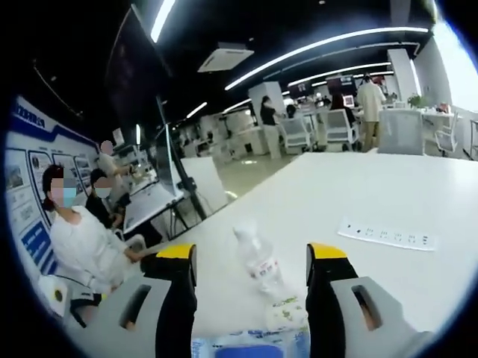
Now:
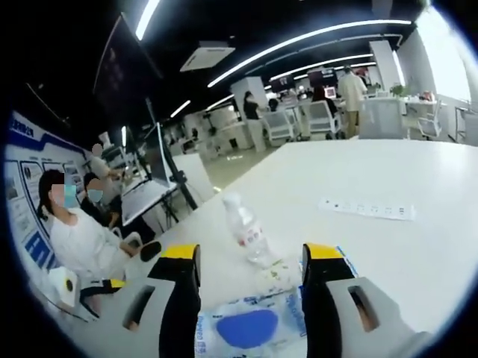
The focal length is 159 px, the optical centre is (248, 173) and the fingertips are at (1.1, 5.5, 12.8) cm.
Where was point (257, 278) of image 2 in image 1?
[267, 315]
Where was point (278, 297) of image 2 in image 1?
[286, 334]
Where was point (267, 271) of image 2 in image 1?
[278, 309]
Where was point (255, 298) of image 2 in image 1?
[260, 332]
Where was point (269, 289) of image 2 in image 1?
[278, 328]
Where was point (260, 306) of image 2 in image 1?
[265, 341]
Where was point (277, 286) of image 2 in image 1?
[287, 326]
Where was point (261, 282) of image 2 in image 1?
[271, 320]
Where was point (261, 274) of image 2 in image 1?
[272, 312]
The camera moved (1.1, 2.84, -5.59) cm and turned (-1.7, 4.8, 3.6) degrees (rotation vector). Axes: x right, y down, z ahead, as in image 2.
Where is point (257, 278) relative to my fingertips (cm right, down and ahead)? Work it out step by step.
In image 1: (267, 315)
Lens distortion: too large to triangulate
Estimated depth ≈ 22.9 cm
Right of the camera ≈ 1.7 cm
Down from the camera ≈ 18.0 cm
Offset = (right, down, depth) - fingertips = (1.7, 18.0, 22.9) - (1.1, 5.5, 12.8) = (0.6, 12.5, 10.1) cm
Between the fingers? no
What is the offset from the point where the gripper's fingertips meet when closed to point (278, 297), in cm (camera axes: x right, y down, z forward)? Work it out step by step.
In image 1: (286, 334)
Lens distortion: too large to triangulate
Estimated depth ≈ 21.1 cm
Right of the camera ≈ 5.3 cm
Down from the camera ≈ 21.9 cm
Offset = (right, down, depth) - fingertips = (5.3, 21.9, 21.1) - (1.1, 5.5, 12.8) = (4.2, 16.4, 8.3) cm
Between the fingers? no
